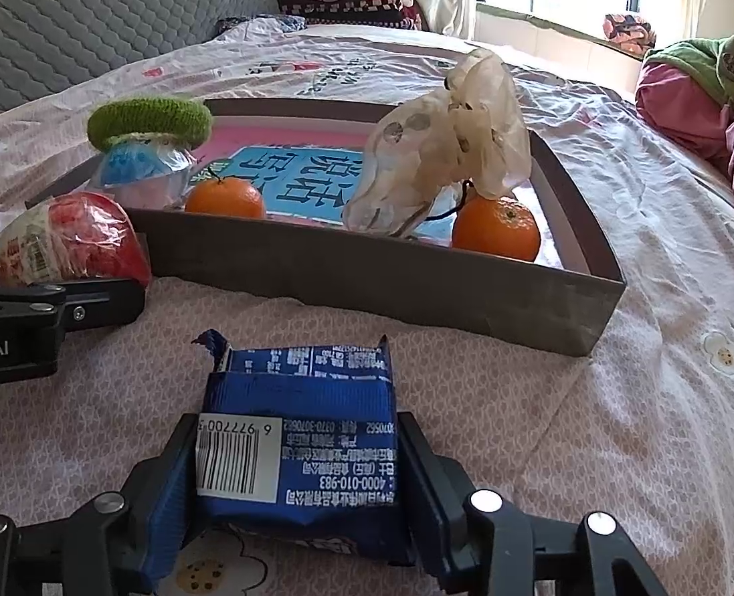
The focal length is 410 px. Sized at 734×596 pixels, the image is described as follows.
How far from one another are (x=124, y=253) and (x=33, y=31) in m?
0.837

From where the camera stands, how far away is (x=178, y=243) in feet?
0.534

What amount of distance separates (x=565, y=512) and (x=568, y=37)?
9.926ft

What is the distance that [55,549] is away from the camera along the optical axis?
5.0 cm

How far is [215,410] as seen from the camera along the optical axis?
0.095 meters

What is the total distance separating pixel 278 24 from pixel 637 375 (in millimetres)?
1149

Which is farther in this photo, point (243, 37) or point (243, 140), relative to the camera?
point (243, 37)

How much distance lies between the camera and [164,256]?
0.168 meters

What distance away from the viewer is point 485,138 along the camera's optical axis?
13.9 centimetres

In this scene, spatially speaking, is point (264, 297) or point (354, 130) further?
point (354, 130)

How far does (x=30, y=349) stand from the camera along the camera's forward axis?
0.264ft

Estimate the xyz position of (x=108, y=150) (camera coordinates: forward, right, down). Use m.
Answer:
(0.192, -0.146, -0.089)

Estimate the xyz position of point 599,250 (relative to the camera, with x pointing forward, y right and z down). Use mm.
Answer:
(171, 110, -23)

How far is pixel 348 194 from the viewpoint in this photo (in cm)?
24.3

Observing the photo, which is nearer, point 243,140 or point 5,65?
point 243,140

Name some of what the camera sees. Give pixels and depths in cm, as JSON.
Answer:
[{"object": "box", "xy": [371, 277], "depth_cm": 15.6}, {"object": "blue packet", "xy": [297, 437], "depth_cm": 9.4}]

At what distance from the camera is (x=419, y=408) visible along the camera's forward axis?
0.425 feet

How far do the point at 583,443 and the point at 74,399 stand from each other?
180 mm
